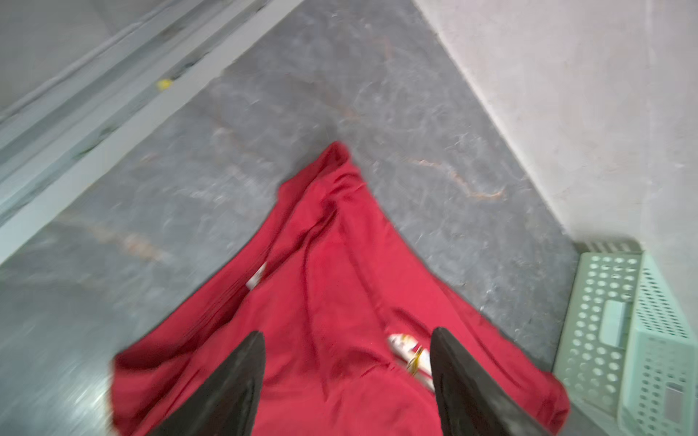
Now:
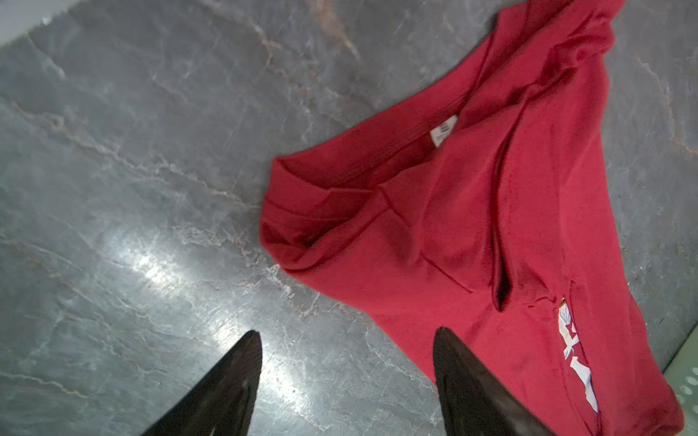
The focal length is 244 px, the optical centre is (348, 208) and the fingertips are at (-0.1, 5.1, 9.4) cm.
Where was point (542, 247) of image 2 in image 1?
[363, 328]
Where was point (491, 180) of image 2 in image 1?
[301, 300]
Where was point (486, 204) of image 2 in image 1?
[303, 319]
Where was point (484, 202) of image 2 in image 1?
[297, 322]
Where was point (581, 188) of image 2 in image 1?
[390, 268]
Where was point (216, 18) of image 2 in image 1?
[46, 288]
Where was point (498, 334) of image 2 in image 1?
[362, 402]
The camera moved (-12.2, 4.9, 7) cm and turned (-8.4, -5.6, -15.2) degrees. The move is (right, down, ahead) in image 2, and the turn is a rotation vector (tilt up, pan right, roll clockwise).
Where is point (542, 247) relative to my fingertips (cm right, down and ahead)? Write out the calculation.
In image 1: (363, 328)
Lens distortion: small
Corrected for the turn = (363, 328) rotated by (8.4, 5.6, 15.2) degrees = (359, 290)
Shift in x = 359 − 542 = -183 px
Pixels from centre = 359 − 348 = 11 px
Depth = (focal length × move right − pixels from centre × move ahead) / shift = (244 × (-12.2) − 11 × 7) / (-183) = (-2976.8 − 77) / (-183) = -3053.8 / (-183) = 16.7 cm
Right of the camera ≈ 13.3 cm
Down from the camera ≈ 2.5 cm
Offset = (right, down, depth) − fingertips = (13.3, 2.5, 16.7) − (-0.1, 5.1, 9.4) = (13.4, -2.6, 7.3) cm
Between the fingers? no
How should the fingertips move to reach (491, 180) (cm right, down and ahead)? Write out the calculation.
In image 1: (301, 300)
Lens distortion: small
Corrected for the turn = (301, 300) rotated by (8.4, 5.6, 15.2) degrees = (310, 249)
Shift in x = 310 − 491 = -181 px
Pixels from centre = 310 − 348 = -38 px
Depth = (focal length × move right − pixels from centre × move ahead) / shift = (244 × (-12.2) − (-38) × 7) / (-181) = (-2976.8 − (-266)) / (-181) = -2710.8 / (-181) = 15.0 cm
Right of the camera = (x − centre x) × depth / focal length = (491 − 348) × 15.0 / 244 = 8.8 cm
Down from the camera = (y − centre y) × depth / focal length = (180 − 208) × 15.0 / 244 = -1.7 cm
Offset = (right, down, depth) − fingertips = (8.8, -1.7, 15.0) − (-0.1, 5.1, 9.4) = (8.9, -6.8, 5.6) cm
Between the fingers? no
